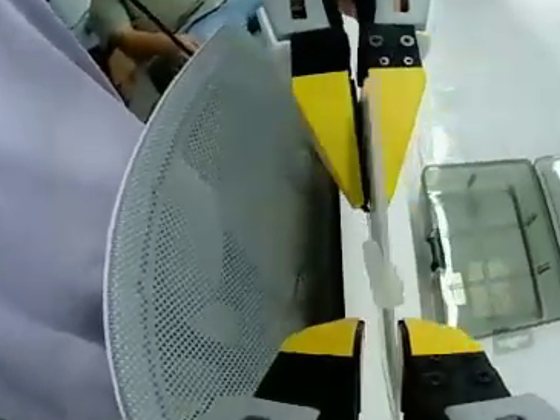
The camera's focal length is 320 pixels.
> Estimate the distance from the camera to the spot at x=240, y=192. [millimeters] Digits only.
303
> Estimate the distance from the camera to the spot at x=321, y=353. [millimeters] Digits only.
87
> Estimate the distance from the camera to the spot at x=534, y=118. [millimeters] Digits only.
305
